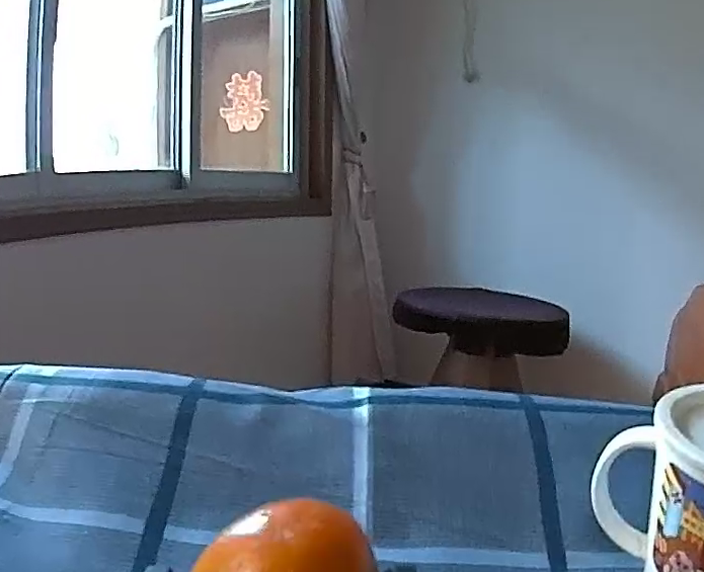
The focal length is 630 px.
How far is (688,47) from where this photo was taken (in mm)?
1972

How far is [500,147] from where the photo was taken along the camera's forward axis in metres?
2.418

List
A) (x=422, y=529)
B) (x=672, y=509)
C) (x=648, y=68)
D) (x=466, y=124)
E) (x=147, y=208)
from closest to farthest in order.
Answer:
1. (x=672, y=509)
2. (x=422, y=529)
3. (x=147, y=208)
4. (x=648, y=68)
5. (x=466, y=124)

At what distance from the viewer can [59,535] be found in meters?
0.267

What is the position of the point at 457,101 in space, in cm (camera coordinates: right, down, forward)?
(44.2, -77.6, 248.0)

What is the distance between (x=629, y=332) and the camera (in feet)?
7.329

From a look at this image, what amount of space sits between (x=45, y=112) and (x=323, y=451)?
1.391 m

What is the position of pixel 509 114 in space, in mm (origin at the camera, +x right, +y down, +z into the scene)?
(632, -705, 2383)

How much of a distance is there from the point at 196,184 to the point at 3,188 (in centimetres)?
69.8

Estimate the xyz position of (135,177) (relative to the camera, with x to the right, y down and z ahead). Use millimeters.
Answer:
(-607, -331, 1695)

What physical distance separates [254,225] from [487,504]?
6.009ft

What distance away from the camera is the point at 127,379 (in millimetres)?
366

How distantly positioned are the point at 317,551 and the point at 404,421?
0.825 ft

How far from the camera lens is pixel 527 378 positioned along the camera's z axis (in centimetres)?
246.3

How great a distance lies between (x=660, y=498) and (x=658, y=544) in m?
0.024

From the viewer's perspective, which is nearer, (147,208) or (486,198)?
(147,208)

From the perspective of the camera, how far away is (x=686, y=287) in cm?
210.1

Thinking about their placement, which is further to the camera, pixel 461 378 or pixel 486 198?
pixel 486 198

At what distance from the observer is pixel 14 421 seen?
33.5 cm

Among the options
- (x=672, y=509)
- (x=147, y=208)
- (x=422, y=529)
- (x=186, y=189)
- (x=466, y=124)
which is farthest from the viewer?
(x=466, y=124)

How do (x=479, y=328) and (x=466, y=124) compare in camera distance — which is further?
(x=466, y=124)

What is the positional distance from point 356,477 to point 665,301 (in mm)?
2187

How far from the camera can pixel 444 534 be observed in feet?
0.973
